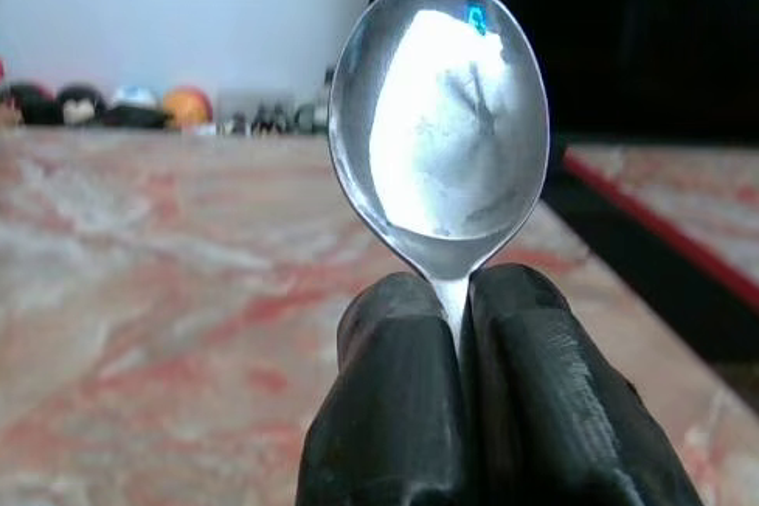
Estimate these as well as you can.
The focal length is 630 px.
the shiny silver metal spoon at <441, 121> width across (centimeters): 5
